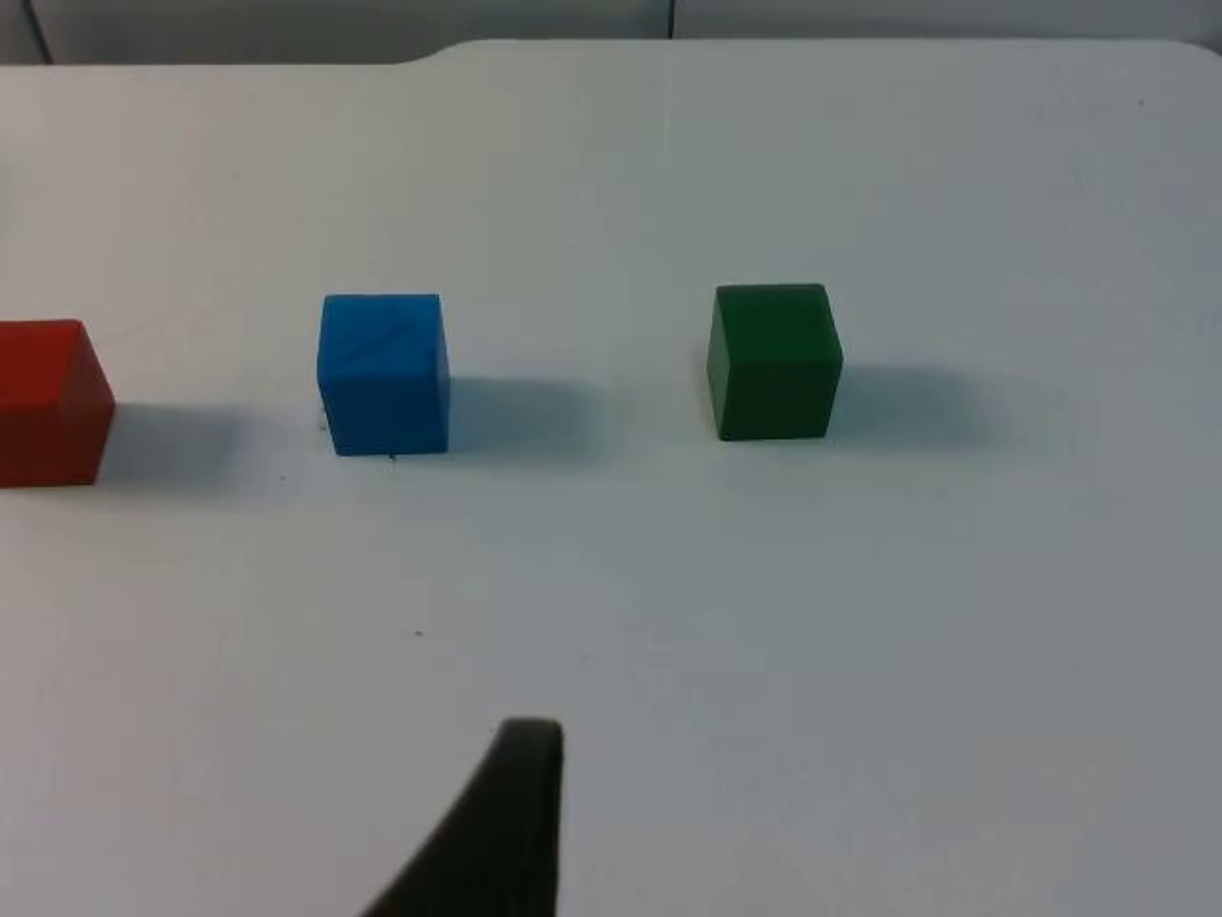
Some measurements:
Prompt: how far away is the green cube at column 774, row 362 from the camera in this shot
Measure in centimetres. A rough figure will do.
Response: 48

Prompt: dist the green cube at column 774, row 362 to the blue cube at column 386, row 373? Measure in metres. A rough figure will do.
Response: 0.16

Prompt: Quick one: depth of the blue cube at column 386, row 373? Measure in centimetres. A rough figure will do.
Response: 47

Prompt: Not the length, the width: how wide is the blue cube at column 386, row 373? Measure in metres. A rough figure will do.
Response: 0.05

